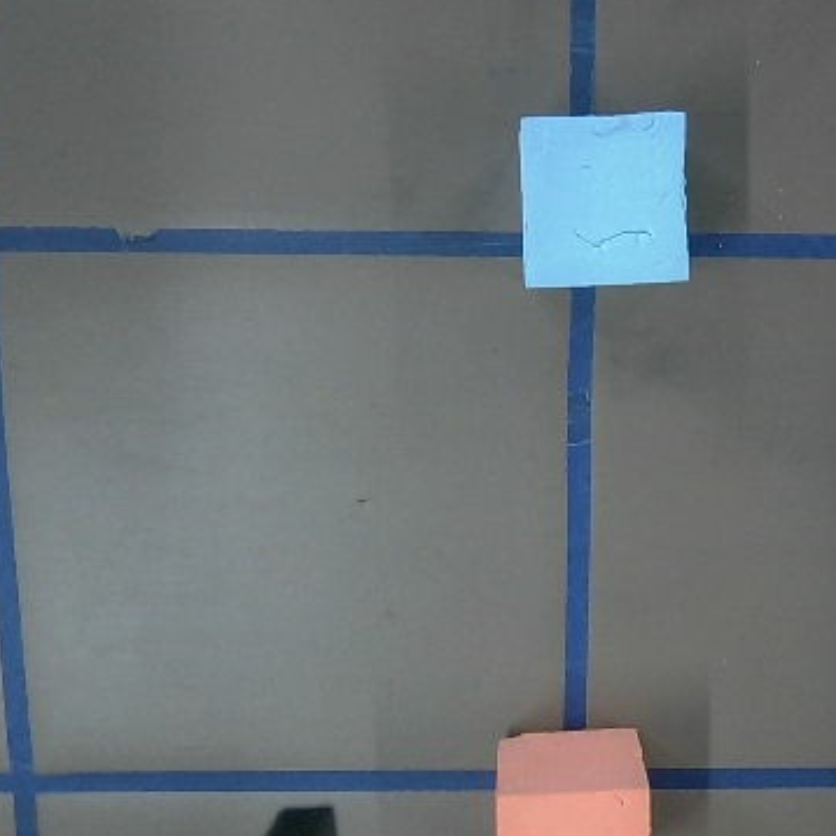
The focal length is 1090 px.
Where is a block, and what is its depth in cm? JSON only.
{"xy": [573, 785], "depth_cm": 43.4}
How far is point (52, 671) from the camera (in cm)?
47.3
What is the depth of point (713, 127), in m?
0.44
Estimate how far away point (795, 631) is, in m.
0.48
